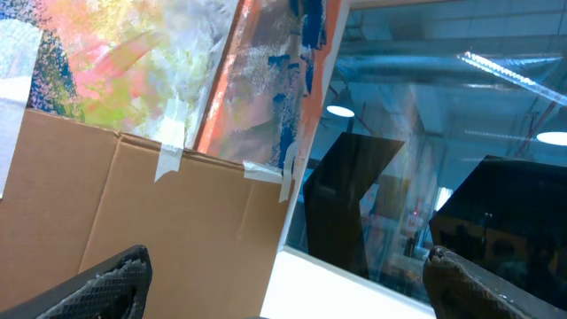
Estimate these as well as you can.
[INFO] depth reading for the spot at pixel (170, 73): 21.5 inches
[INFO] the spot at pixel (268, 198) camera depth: 34.0 inches
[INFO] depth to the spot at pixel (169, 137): 22.3 inches
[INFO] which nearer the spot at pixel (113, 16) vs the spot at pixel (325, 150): the spot at pixel (113, 16)
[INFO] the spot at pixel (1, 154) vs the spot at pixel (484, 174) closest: the spot at pixel (1, 154)
